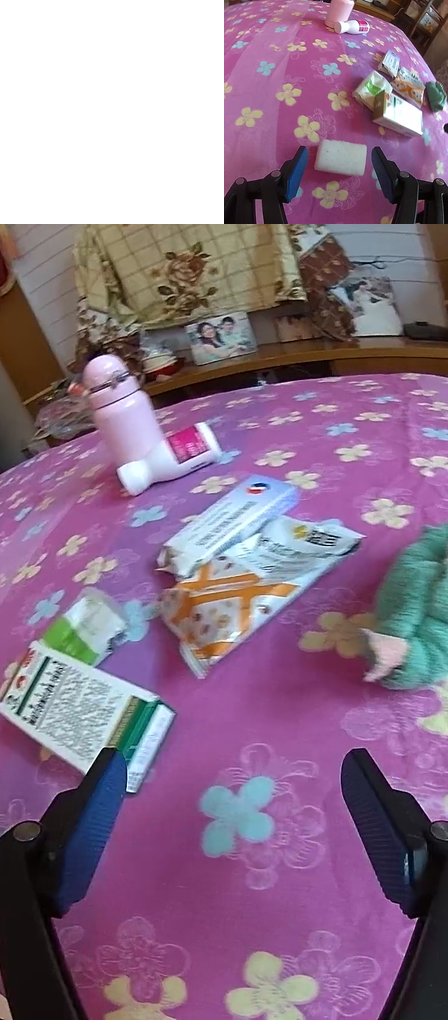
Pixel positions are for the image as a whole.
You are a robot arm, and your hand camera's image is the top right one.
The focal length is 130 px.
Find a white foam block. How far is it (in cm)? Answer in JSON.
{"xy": [341, 158], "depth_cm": 14.1}
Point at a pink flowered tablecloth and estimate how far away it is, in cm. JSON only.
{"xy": [257, 82], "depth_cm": 18.4}
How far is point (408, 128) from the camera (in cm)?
19.5
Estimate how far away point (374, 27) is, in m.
0.457
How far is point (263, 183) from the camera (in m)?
0.064
